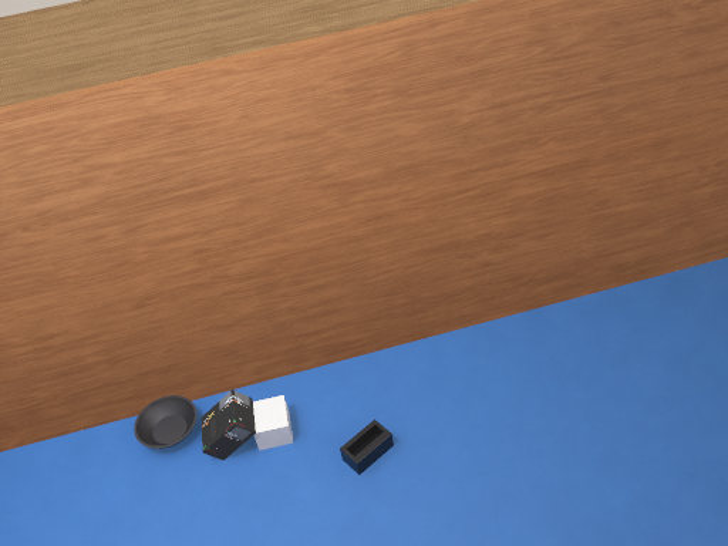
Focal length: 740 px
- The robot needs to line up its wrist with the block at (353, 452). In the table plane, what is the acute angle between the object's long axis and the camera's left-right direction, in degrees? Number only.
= 42
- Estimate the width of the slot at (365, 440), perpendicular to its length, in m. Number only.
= 0.018
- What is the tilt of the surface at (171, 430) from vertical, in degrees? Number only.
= 90
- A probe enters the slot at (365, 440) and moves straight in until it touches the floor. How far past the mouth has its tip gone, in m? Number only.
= 0.021
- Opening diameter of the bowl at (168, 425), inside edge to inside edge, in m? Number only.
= 0.085
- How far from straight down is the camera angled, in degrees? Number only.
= 47
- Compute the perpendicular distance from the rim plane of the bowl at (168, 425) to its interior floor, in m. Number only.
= 0.021
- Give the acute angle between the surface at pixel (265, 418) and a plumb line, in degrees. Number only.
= 90
